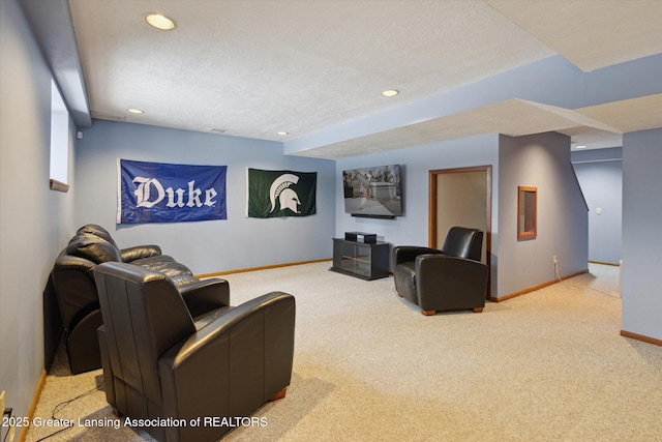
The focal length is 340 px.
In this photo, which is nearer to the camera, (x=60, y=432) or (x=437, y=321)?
(x=60, y=432)

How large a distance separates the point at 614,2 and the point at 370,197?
181 inches

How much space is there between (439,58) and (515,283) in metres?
3.29

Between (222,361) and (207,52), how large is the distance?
2210 mm

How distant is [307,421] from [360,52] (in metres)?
2.51

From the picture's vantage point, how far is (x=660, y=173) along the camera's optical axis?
2971mm

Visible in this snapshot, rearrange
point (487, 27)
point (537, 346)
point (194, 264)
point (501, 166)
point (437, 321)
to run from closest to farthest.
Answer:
point (487, 27) → point (537, 346) → point (437, 321) → point (501, 166) → point (194, 264)

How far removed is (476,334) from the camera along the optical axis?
3209mm

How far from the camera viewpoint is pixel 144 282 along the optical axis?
4.83ft

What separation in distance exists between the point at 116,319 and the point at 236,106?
2.91 metres

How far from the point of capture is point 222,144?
18.7ft

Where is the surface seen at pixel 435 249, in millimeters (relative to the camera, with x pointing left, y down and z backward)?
(-1457, 402, -4715)

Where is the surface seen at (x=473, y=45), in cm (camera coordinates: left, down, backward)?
(-101, -125, -241)

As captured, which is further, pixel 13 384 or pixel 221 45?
pixel 221 45

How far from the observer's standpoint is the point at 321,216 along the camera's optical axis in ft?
23.0

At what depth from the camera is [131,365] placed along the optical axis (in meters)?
1.71

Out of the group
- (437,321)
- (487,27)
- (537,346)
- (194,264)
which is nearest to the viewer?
(487,27)

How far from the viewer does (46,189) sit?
2410 millimetres

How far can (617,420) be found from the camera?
6.40 feet

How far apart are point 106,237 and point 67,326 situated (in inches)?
53.3

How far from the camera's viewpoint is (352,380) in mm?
2371

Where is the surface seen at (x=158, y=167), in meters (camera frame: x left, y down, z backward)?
(2.59, -0.81, -5.10)

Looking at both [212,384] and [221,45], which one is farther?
[221,45]
